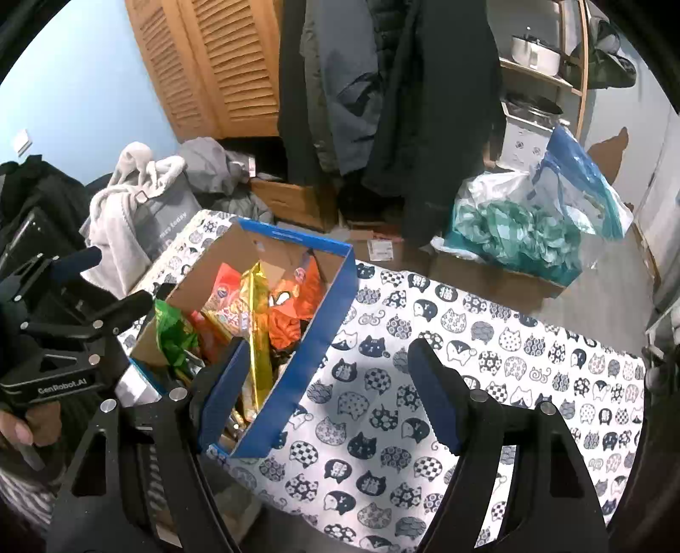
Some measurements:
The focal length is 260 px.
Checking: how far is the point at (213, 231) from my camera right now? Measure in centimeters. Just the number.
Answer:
60.0
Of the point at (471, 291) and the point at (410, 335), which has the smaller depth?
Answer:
point at (410, 335)
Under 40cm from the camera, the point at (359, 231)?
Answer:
no
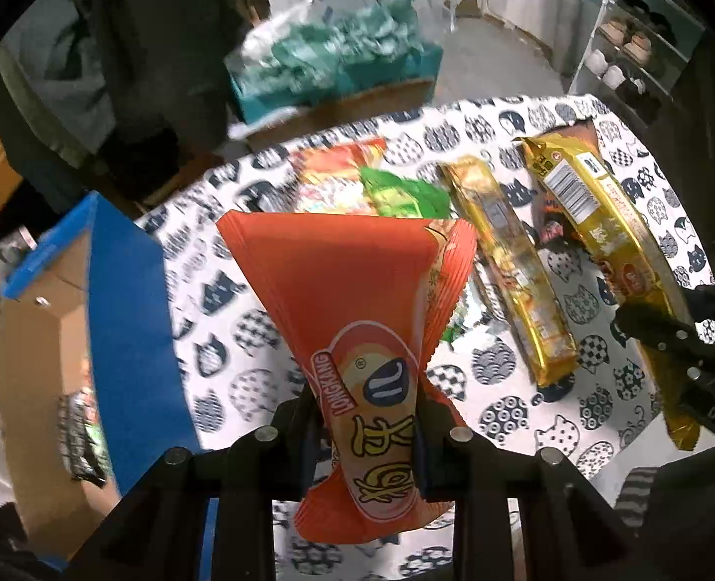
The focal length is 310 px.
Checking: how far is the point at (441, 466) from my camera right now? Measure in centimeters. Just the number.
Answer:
6.8
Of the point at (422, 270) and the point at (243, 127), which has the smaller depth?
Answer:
point at (422, 270)
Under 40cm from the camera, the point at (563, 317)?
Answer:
yes
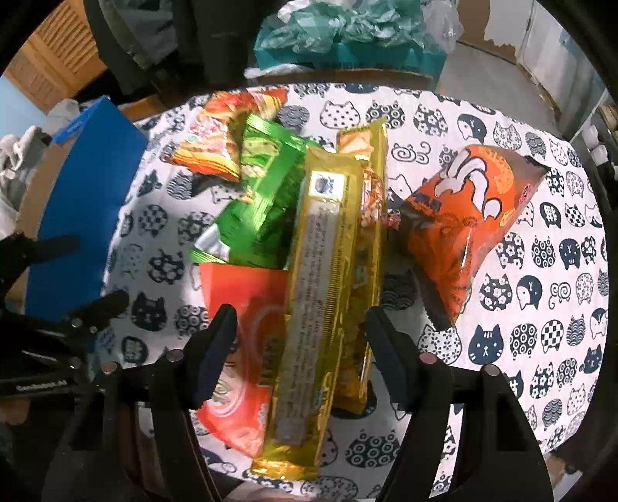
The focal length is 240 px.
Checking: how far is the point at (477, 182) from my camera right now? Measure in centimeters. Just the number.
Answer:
11.1
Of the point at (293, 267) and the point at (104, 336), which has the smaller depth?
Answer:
point at (293, 267)
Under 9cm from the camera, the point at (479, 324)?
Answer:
no
